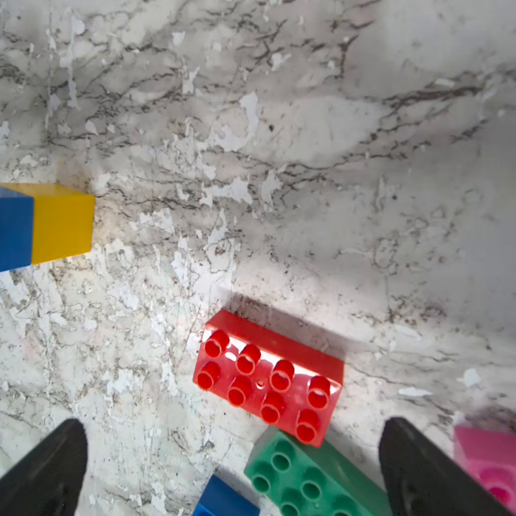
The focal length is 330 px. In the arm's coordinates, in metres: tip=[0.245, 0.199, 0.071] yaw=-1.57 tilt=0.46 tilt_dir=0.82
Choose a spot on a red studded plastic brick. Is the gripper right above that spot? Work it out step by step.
Red studded plastic brick: at (278, 379)
Going straight down, the gripper lands at: (266, 361)
Error right in the picture: about 0.005 m
Error up in the picture: about -0.006 m
Picture right, in the arm's axes = (cos(yaw), sin(yaw)) = (cos(-1.57), sin(-1.57)) = (0.001, -1.000)
Picture up, in the arm's axes = (-sin(yaw), cos(yaw)) = (1.000, 0.001)
Move = error right * picture right + error up * picture up = 0.005 * (0.001, -1.000) + (-0.006) * (1.000, 0.001) = (-0.006, -0.005) m
Target = tip + move = (0.245, 0.199) + (-0.006, -0.005) = (0.239, 0.194) m
Length of the move = sqrt((-0.006)^2 + (-0.005)^2) = 0.008 m
Lined up (within 0.02 m)? 0.008 < 0.02, so yes
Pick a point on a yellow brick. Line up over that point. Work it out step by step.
Yellow brick: at (63, 208)
Going straight down, the gripper lands at: (266, 361)
Error right in the picture: about -0.109 m
Error up in the picture: about 0.061 m
Picture right, in the arm's axes = (cos(yaw), sin(yaw)) = (cos(-1.57), sin(-1.57)) = (0.001, -1.000)
Picture up, in the arm's axes = (-sin(yaw), cos(yaw)) = (1.000, 0.001)
Move = error right * picture right + error up * picture up = -0.109 * (0.001, -1.000) + 0.061 * (1.000, 0.001) = (0.061, 0.109) m
Target = tip + move = (0.245, 0.199) + (0.061, 0.109) = (0.306, 0.308) m
Length of the move = sqrt(0.061^2 + 0.109^2) = 0.125 m
Already lined up (within 0.02 m)? 0.125 >= 0.02, so no
